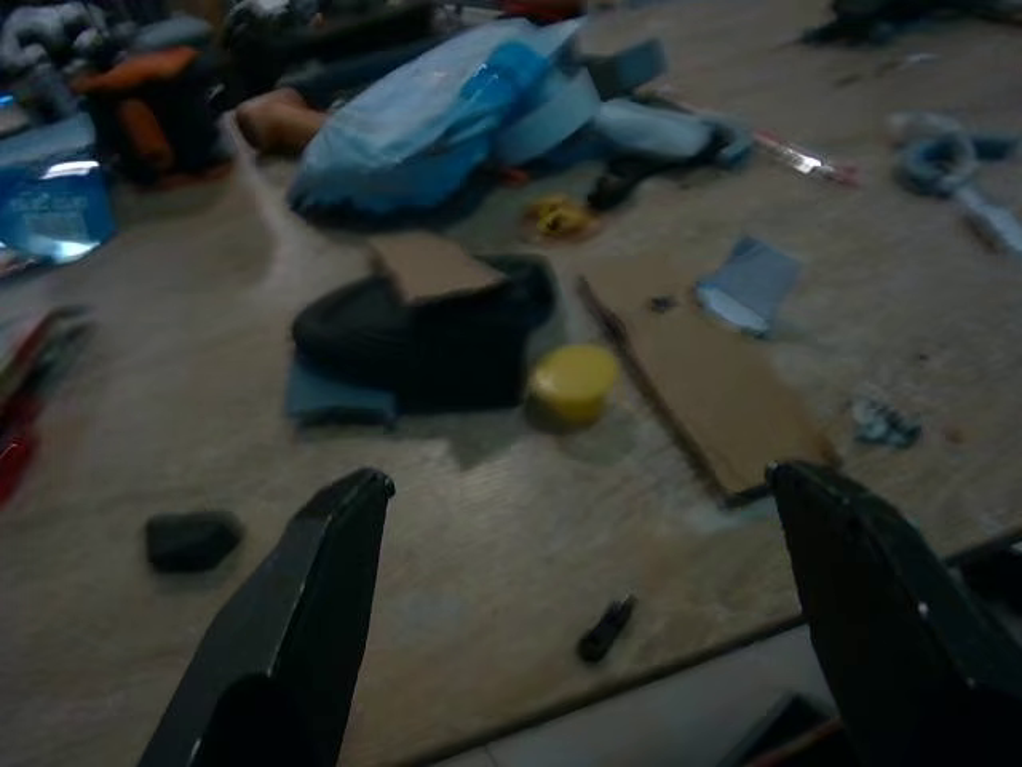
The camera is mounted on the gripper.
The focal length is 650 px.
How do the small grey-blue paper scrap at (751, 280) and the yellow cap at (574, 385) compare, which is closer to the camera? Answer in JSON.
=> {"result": "yellow cap"}
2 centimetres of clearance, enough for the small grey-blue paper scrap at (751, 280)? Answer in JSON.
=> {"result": false}
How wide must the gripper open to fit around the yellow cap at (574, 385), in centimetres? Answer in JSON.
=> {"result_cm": 2.9}
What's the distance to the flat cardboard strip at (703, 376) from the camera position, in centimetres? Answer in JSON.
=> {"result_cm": 24.0}
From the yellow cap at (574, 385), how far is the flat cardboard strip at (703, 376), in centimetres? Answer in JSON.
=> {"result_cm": 5.0}
